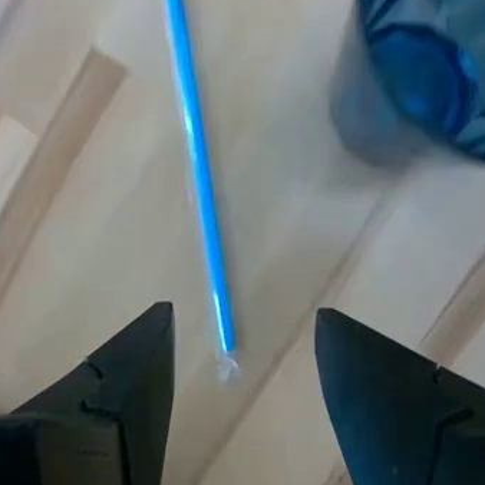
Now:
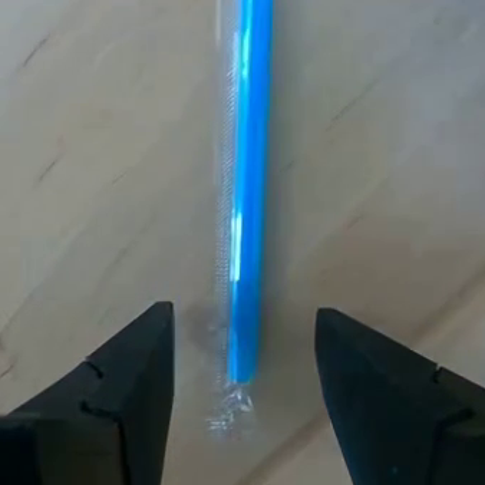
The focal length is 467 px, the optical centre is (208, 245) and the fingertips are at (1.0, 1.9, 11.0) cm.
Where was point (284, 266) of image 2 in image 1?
[242, 280]
